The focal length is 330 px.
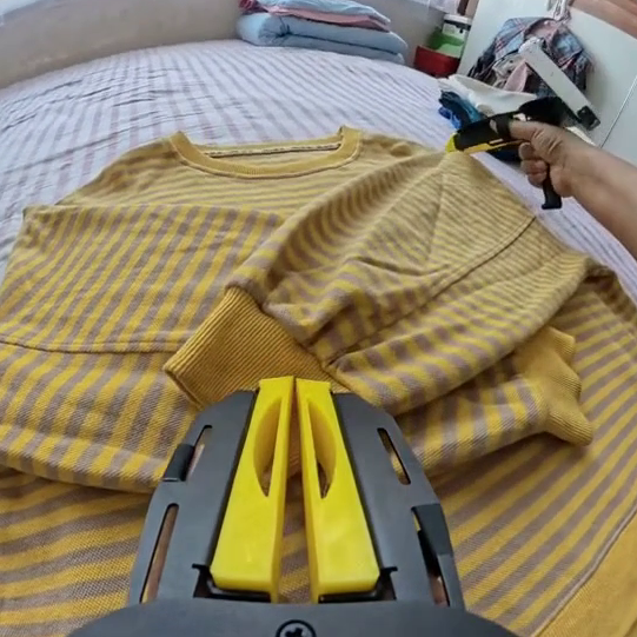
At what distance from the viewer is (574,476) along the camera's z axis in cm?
18.7

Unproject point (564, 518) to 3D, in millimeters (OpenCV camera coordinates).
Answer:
(174, 125, 164)

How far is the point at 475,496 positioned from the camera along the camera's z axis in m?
0.171

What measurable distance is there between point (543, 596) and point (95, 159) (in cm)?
65.7

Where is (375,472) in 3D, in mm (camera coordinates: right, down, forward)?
(16, 40, 81)

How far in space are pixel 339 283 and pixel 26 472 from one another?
0.750 feet

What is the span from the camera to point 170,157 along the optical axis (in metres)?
0.352

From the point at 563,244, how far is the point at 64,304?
553 millimetres

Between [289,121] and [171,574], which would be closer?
[171,574]

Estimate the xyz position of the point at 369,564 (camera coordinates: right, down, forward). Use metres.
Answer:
(0.012, 0.050, 0.056)

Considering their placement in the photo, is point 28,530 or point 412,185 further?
point 412,185

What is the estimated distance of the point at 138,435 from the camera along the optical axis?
0.515 ft

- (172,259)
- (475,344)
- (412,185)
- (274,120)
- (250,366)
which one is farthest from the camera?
(274,120)

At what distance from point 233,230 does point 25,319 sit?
0.603 feet

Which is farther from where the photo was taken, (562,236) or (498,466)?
(562,236)

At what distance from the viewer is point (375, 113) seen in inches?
23.83

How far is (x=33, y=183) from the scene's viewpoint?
344 mm

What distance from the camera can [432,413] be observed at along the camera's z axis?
0.613 ft

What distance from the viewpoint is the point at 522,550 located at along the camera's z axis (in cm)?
14.9

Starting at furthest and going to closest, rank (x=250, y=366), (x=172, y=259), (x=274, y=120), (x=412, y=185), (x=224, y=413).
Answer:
(x=274, y=120) > (x=412, y=185) > (x=172, y=259) > (x=250, y=366) > (x=224, y=413)

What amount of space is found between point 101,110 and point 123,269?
54.7cm

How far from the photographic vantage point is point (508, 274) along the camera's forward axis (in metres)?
0.303

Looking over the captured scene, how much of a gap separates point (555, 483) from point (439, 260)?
0.200 meters
